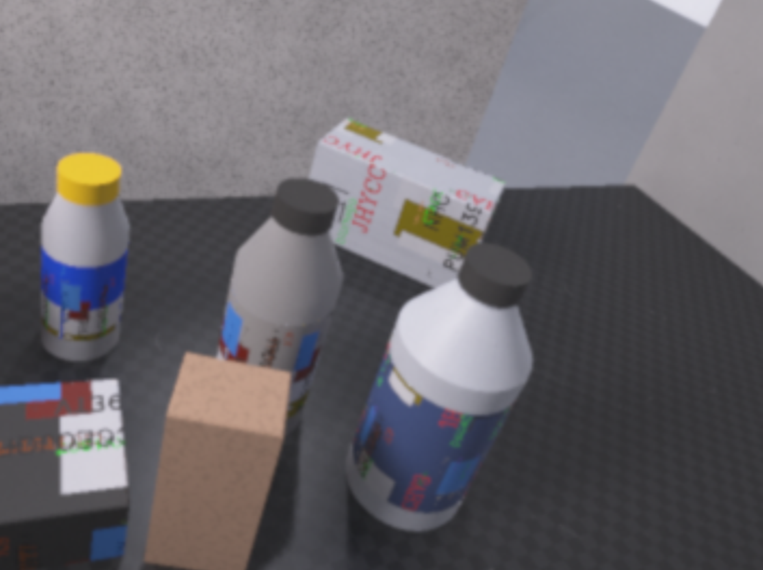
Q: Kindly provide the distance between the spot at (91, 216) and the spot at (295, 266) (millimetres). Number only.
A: 110
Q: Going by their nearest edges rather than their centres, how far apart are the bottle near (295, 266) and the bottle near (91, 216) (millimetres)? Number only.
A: 63
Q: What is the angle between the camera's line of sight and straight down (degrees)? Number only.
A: 54
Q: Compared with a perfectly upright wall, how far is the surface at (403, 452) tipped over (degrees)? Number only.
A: 0
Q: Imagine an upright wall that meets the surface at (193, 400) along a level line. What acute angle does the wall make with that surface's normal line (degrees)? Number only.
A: 0
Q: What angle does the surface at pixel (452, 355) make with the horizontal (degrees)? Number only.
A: 56
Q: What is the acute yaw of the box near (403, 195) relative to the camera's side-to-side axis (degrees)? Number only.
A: 20
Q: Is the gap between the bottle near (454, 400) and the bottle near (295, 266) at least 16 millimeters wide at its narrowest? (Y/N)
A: Y
